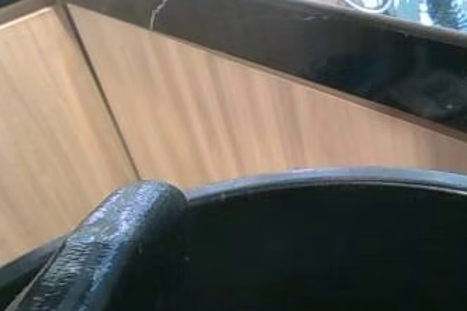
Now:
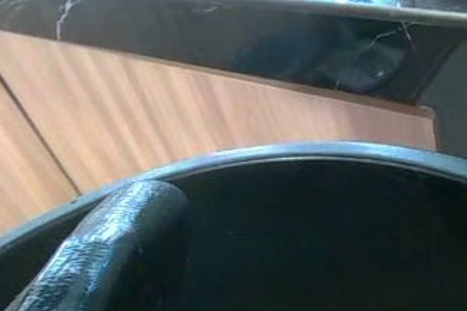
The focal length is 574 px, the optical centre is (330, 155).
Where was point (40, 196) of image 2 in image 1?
[103, 177]
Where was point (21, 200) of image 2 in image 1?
[86, 178]
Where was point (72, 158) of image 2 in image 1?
[140, 145]
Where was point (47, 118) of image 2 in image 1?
[123, 103]
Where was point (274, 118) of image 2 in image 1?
[351, 136]
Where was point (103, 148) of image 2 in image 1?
[172, 140]
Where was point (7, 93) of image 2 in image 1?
[91, 74]
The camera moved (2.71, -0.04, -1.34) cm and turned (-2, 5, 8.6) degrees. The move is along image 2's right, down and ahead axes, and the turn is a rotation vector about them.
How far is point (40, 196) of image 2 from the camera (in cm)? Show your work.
Match in image 1: (103, 177)
Lens distortion: small
With the camera's turn undone = (103, 177) rotated by (2, -5, -8.6) degrees = (48, 196)
Shift in x = 48 − 40 = 8 px, too small to triangulate
Estimated depth ≈ 110.7 cm
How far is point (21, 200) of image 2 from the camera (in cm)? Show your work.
Match in image 1: (86, 178)
Lens distortion: small
With the camera's turn undone = (86, 178) rotated by (2, -5, -8.6) degrees = (30, 200)
Shift in x = 30 − 21 = 9 px, too small to triangulate
Estimated depth ≈ 108.5 cm
